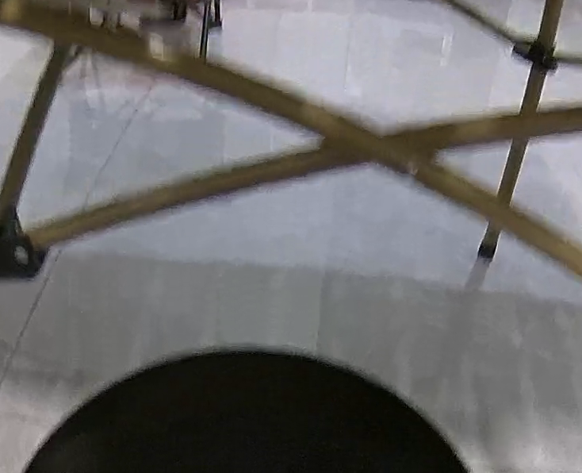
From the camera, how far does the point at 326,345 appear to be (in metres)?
0.648

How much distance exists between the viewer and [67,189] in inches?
34.04

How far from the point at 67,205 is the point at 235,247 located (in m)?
0.270

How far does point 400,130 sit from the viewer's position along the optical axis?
0.775 ft

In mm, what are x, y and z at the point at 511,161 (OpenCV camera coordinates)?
(266, -102, 686)

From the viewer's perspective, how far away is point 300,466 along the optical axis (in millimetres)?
339

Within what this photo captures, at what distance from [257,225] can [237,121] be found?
0.297 meters

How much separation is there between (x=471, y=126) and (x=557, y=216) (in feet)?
2.447

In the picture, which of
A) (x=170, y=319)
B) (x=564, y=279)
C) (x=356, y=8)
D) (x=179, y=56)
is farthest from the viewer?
(x=356, y=8)

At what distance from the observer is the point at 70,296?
2.259 feet

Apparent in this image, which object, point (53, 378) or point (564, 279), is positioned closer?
point (53, 378)

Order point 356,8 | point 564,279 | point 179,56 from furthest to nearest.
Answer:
point 356,8 > point 564,279 > point 179,56

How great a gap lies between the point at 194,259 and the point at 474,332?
35.9cm

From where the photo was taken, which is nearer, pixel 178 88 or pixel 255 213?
pixel 255 213

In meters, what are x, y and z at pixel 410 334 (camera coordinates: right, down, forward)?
(0.139, 0.110, 0.669)

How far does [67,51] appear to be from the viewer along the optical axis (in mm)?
367

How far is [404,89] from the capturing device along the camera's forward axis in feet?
3.867

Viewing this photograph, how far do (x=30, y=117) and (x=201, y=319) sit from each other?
37.9 cm

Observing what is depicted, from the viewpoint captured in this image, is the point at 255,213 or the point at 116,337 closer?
the point at 116,337

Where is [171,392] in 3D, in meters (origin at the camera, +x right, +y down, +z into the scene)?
(-0.061, 0.078, 0.288)

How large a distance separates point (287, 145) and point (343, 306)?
1.202ft

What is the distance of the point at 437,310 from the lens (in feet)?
2.308

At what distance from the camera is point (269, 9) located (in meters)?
1.539
